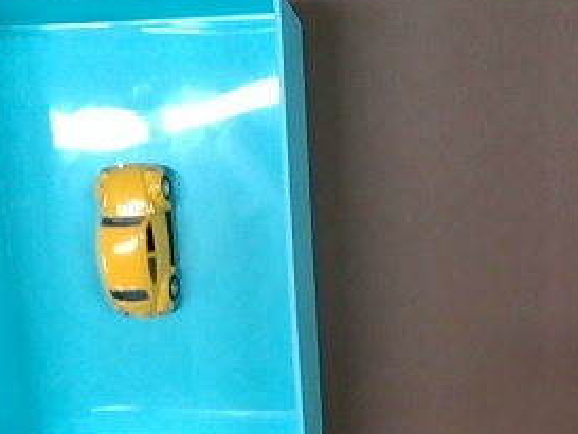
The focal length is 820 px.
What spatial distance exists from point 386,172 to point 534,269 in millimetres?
121

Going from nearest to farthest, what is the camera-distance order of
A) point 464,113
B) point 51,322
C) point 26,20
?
point 464,113
point 26,20
point 51,322

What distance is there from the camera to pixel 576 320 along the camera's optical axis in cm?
54.1

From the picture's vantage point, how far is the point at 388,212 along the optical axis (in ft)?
1.851

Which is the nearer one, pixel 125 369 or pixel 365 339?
pixel 365 339

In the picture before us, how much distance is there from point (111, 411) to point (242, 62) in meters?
0.271

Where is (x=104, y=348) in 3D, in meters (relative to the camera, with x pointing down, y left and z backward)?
(0.097, 0.132, -0.620)

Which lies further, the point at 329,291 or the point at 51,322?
the point at 51,322

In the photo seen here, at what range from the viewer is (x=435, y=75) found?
548 mm

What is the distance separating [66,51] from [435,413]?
356mm

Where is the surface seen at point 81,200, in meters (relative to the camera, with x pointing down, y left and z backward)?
(-0.010, 0.143, -0.612)

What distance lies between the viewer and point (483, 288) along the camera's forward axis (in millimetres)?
554

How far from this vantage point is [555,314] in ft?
1.787

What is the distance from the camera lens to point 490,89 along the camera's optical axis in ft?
1.776

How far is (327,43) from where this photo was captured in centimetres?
56.2

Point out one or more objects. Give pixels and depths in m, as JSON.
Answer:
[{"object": "bin", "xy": [303, 248], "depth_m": 0.531}]

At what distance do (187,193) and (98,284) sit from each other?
9.5 cm

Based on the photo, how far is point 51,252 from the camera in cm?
62.0
